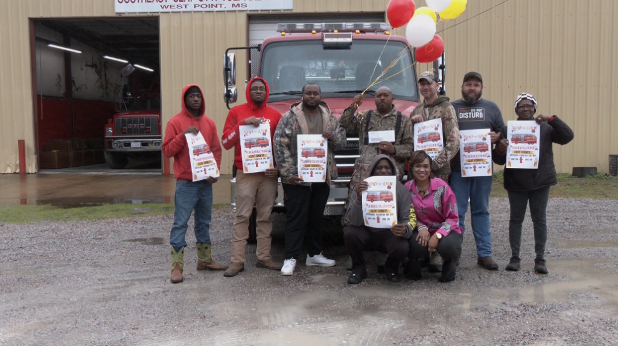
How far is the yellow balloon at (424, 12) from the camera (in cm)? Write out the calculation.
Opposite edges: (415, 10), (437, 17)
Actual span ≈ 24.7 cm
Span in the image = √((437 − 415)² + (17 − 10)²) = 23 px
Focal length ≈ 570 px
Distance from the camera = focal length × actual span ÷ span in the image = 570 × 24.7 ÷ 23 = 612.1 cm
